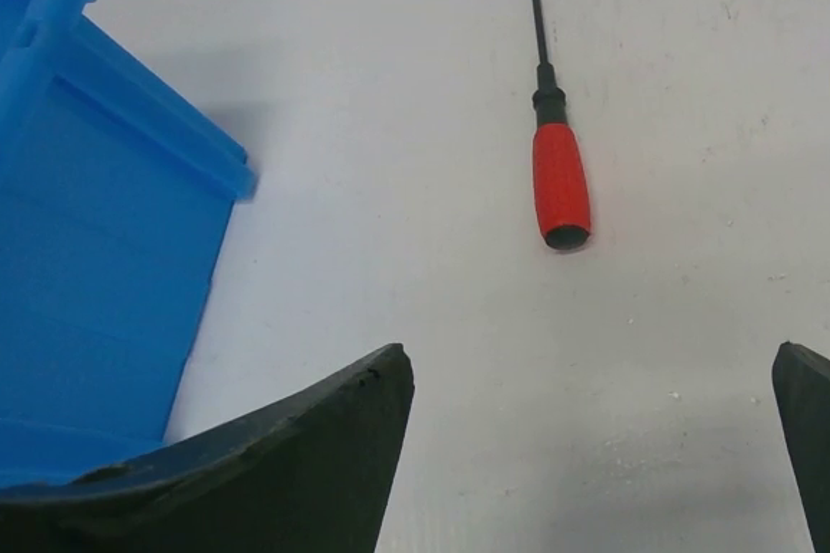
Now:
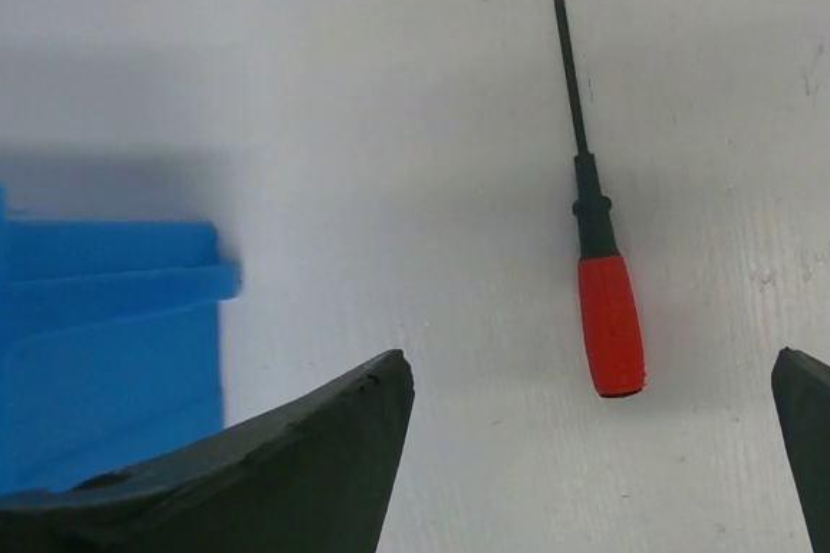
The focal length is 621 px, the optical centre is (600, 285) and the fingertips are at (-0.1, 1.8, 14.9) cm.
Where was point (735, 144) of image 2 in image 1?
[672, 54]
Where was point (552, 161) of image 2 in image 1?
[522, 79]
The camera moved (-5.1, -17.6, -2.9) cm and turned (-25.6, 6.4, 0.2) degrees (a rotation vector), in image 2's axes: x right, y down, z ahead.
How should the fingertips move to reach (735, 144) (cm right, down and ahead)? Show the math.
Same point in image 1: (672, 54)
Lens distortion: small
Without the rotation = (672, 54) rotated by (25.6, -6.4, -0.2) degrees = (612, -354)
Parallax in y = -354 - 144 = -498 px
Pixels from centre = -354 - 285 = -639 px
Depth = (focal length × move down - pixels from centre × move ahead) / parallax = (621 × (-17.6) - (-639) × (-2.9)) / (-498) = (-10929.6 - 1853.1) / (-498) = -12782.7 / (-498) = 25.7 cm
Right of the camera = (x - centre x) × depth / focal length = (735 - 600) × 25.7 / 621 = 5.6 cm
Down from the camera = (y - centre y) × depth / focal length = (144 - 285) × 25.7 / 621 = -5.8 cm
From the fingertips = (right, down, depth) - fingertips = (5.6, -5.8, 25.7) - (-0.1, 1.8, 14.9) = (5.7, -7.6, 10.8) cm
Between the fingers? no
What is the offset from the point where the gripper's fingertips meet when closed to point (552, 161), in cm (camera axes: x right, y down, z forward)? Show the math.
Same point in image 1: (522, 79)
Lens distortion: small
Without the rotation = (522, 79) rotated by (25.6, -6.4, -0.2) degrees = (410, -325)
Parallax in y = -325 - 161 = -486 px
Pixels from centre = -325 - 285 = -610 px
Depth = (focal length × move down - pixels from centre × move ahead) / parallax = (621 × (-17.6) - (-610) × (-2.9)) / (-486) = (-10929.6 - 1769) / (-486) = -12698.6 / (-486) = 26.1 cm
Right of the camera = (x - centre x) × depth / focal length = (552 - 600) × 26.1 / 621 = -2.0 cm
Down from the camera = (y - centre y) × depth / focal length = (161 - 285) × 26.1 / 621 = -5.2 cm
From the fingertips = (right, down, depth) - fingertips = (-2.0, -5.2, 26.1) - (-0.1, 1.8, 14.9) = (-1.9, -7.0, 11.2) cm
Between the fingers? no
